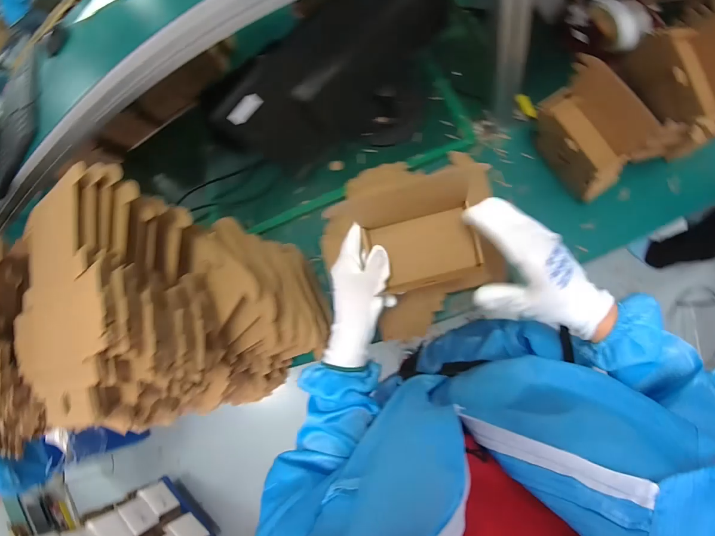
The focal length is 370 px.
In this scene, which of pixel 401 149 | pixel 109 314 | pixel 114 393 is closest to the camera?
pixel 109 314

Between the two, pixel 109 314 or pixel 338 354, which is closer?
pixel 109 314

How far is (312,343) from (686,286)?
1501 mm

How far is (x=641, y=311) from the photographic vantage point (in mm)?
305

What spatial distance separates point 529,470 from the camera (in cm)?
18.1

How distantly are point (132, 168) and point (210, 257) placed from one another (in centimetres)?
83.8

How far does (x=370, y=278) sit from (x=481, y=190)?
305 mm

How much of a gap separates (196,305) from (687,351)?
22.54 inches

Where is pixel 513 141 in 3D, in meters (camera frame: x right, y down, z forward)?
(0.300, -0.243, 0.636)

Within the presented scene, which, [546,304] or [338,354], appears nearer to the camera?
[546,304]

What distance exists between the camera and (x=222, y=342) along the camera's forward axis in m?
0.476

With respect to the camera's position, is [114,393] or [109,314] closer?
[109,314]

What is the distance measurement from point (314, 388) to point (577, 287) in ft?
0.957

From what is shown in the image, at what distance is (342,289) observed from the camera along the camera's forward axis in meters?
0.420

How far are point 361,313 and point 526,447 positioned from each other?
0.792 ft

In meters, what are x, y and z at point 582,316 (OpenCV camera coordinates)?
(0.220, 0.052, 0.314)

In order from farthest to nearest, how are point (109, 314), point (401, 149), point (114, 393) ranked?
point (401, 149) → point (114, 393) → point (109, 314)

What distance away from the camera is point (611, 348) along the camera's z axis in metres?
0.303

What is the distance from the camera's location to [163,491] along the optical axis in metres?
1.447

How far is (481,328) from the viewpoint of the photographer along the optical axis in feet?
1.609

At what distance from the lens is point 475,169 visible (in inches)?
23.44

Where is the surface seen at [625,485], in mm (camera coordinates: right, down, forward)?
(149, 132, 143)

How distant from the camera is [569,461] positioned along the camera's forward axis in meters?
0.171
